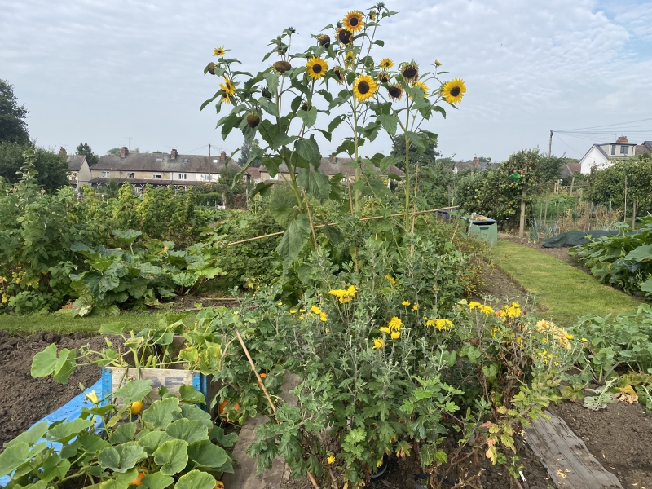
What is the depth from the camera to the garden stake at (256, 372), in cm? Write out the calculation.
Edge pixels: (235, 329), (276, 417)
Real size across the line of sight ≈ 36.8 cm
Apparent size = √((276 − 235)² + (417 − 329)²) = 97 px
Focal length ≈ 420 px
Distance = focal length × real size ÷ apparent size = 420 × 36.8 ÷ 97 = 159.3 cm
